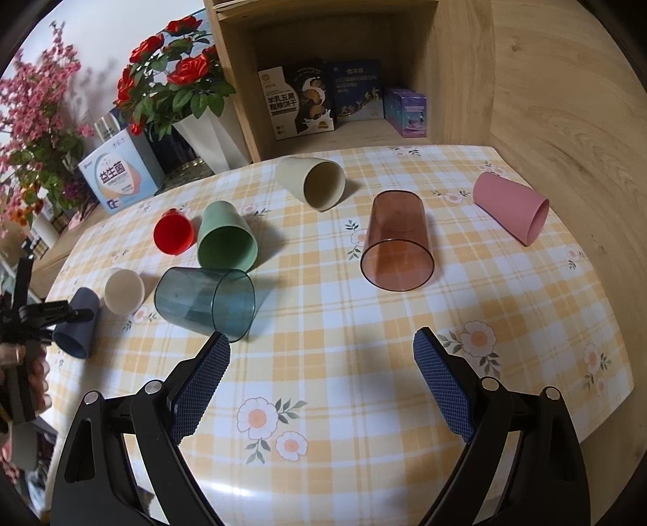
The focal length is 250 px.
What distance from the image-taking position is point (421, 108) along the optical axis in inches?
18.95

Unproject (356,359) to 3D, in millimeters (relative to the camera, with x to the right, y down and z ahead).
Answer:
(32, 79, 208)

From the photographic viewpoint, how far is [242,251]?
306 millimetres

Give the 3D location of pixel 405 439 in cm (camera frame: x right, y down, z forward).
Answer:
(6.7, 13.4, 15.5)

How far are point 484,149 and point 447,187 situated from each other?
0.222 meters

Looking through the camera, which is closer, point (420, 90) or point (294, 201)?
point (294, 201)

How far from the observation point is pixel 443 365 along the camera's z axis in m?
0.081

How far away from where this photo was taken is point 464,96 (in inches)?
14.38

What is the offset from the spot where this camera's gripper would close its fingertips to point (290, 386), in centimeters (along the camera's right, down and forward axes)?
(-2.6, 6.6, 7.2)

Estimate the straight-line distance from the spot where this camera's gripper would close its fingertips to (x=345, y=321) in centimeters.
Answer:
10.9

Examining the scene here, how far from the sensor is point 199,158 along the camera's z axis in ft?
2.327

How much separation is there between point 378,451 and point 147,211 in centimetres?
63.8

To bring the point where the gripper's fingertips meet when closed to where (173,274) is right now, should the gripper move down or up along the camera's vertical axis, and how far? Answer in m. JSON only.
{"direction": "up", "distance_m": 0.031}

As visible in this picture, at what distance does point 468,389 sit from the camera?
0.065 meters

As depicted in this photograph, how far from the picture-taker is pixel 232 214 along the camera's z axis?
0.282 m

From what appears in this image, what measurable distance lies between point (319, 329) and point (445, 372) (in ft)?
0.536

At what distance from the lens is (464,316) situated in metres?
0.213

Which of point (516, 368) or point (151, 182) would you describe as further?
point (151, 182)

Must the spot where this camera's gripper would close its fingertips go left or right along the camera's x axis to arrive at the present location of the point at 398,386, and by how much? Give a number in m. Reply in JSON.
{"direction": "right", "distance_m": 0.065}

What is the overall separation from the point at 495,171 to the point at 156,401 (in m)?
0.557

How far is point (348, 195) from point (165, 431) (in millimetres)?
367

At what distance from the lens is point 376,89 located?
0.595m

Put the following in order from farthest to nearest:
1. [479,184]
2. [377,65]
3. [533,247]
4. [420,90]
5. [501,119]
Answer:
1. [377,65]
2. [420,90]
3. [501,119]
4. [479,184]
5. [533,247]

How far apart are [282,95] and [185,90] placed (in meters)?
0.297

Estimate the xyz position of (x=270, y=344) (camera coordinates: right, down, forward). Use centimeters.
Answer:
(-4.8, 7.3, 23.0)

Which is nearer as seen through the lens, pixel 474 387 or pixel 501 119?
pixel 474 387

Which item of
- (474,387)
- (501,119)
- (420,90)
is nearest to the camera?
(474,387)
